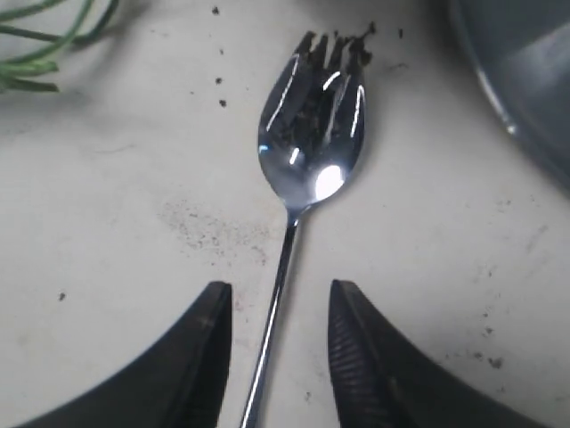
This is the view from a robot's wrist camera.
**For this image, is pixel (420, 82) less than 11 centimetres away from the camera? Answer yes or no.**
no

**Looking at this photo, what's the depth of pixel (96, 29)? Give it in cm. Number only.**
15.8

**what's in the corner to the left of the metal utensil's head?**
some green stems

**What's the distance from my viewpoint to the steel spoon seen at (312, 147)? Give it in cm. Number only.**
15.7

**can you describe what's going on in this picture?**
a shiny metal spork lies on a pale surface scattered with dark specks, with two dark gripper fingers reaching in from the bottom. some green stems poke in at the top left, and part of a dark rounded object shows at the top right.

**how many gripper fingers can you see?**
there are two gripper fingers in view.

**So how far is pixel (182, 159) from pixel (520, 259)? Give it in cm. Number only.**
13.8

